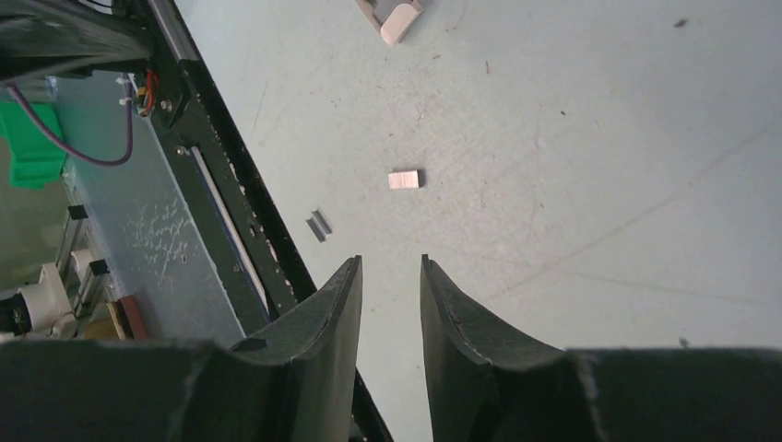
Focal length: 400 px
[request] Which way, and how far, should the hand shift sideways to be centered on the short strip located at (320, 223)?
[reply] left: 64 mm
[request] how much further does the gripper need to advance to be level with the short strip located at (320, 223)
[reply] approximately 141 mm
